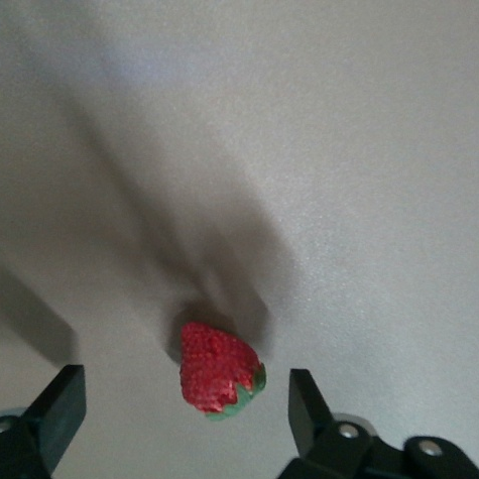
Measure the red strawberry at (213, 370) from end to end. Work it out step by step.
Physical size ≈ 3.2 cm
Endpoints: (182, 347), (251, 398)
Size in the image = √((251 - 182)² + (398 - 347)²) = 86 px
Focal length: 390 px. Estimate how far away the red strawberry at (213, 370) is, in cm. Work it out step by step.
Depth = focal length · physical size / size in the image = 390 · 3.2 / 86 = 14.5 cm
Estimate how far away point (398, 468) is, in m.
0.100
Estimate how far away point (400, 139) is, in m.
0.137
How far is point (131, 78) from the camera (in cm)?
12.3
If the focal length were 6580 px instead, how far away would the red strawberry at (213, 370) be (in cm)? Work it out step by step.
Depth = focal length · physical size / size in the image = 6580 · 3.2 / 86 = 244.8 cm
